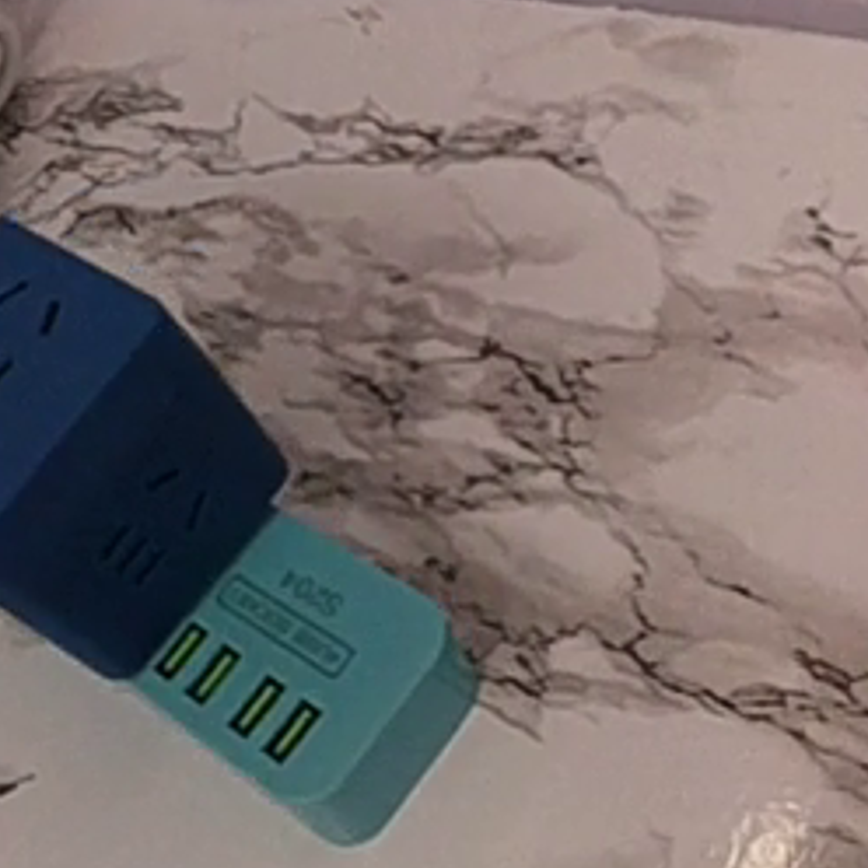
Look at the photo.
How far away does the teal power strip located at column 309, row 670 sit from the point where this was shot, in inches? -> Approximately 9.1in.
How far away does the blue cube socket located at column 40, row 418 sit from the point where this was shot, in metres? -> 0.204m or so.
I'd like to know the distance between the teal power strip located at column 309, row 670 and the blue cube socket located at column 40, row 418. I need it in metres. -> Roughly 0.072m.
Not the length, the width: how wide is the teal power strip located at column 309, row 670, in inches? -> That'd be about 2.2in.
